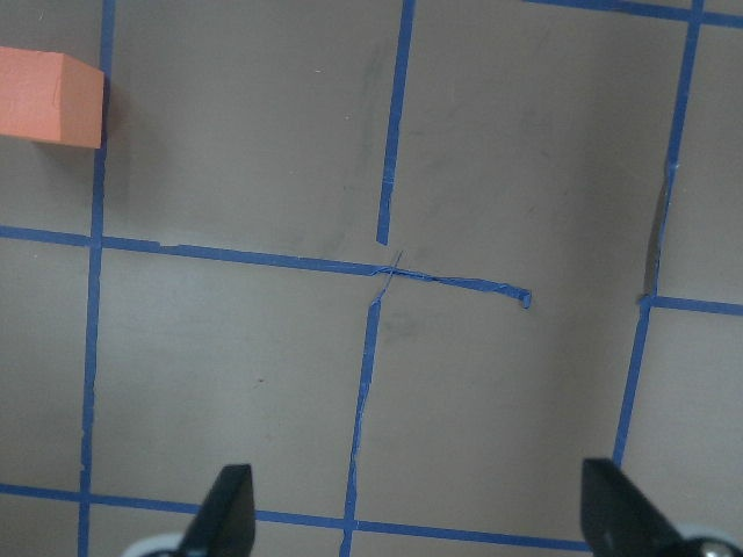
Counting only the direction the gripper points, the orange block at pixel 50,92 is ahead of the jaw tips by 24.7 cm.
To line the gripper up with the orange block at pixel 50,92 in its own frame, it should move 25.0 cm to the left and 17.0 cm up.
